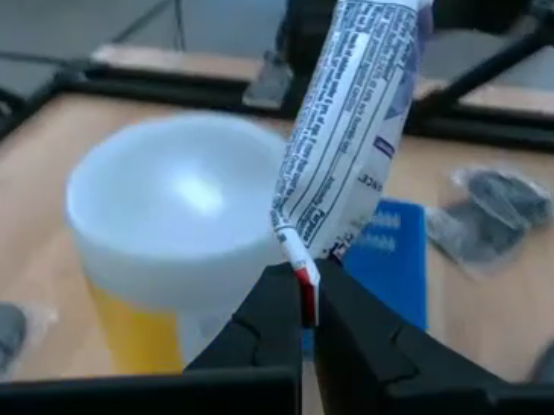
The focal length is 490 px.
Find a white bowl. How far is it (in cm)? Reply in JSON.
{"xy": [172, 184], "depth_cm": 20.8}
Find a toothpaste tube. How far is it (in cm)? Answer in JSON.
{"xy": [351, 119], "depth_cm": 10.7}
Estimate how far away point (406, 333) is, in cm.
7.1
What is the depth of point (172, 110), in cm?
68.4
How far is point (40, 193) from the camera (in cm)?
54.3
